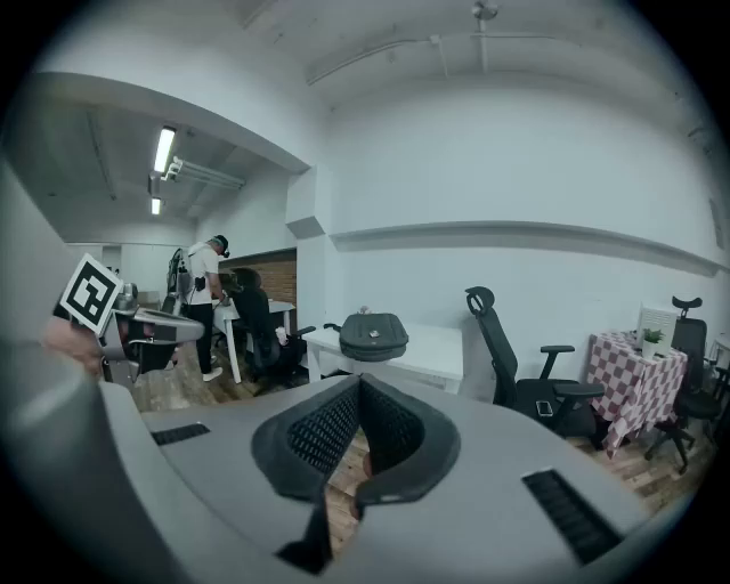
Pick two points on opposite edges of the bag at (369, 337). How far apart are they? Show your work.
Actual size ≈ 31.3 cm
Opposite edges: (340, 338), (408, 336)
Apparent size = sqrt((408 - 340)^2 + (338 - 336)^2) = 68 px
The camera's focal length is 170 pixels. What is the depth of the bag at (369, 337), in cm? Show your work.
Distance from the camera = focal length * actual size / apparent size = 170 * 31.3 / 68 = 78.2 cm
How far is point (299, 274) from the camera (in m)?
1.699
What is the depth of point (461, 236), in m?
1.162
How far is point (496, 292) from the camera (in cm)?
106.2
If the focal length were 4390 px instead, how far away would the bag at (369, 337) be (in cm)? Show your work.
Distance from the camera = focal length * actual size / apparent size = 4390 * 31.3 / 68 = 2020.7 cm
